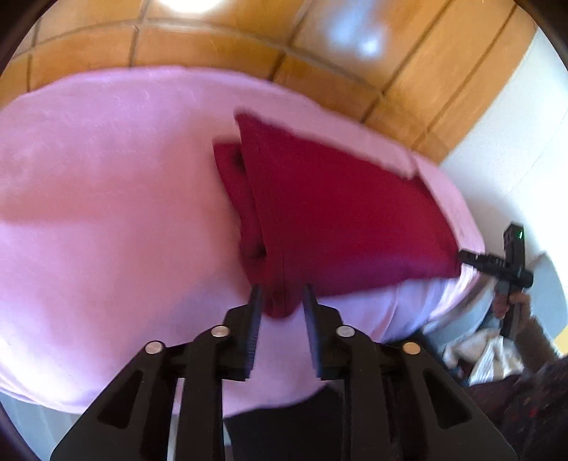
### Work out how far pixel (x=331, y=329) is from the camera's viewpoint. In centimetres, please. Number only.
8.3

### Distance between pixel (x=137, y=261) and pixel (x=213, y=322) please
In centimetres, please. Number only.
7.3

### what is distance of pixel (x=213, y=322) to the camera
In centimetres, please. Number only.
13.9

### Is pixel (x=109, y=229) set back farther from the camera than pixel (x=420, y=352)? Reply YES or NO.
YES

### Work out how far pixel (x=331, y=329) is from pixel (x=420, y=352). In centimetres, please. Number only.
3.9

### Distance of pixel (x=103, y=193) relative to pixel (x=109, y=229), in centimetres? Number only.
4.5

